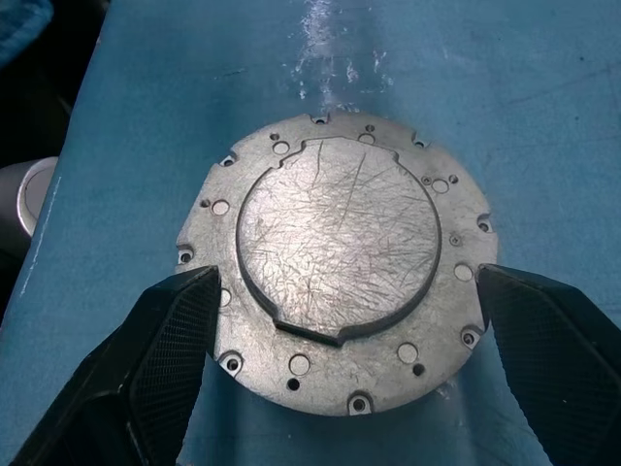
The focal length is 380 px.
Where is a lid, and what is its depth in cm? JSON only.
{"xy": [335, 252], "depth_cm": 10.0}
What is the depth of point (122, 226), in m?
0.16
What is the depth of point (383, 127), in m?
0.12
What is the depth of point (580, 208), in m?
0.15
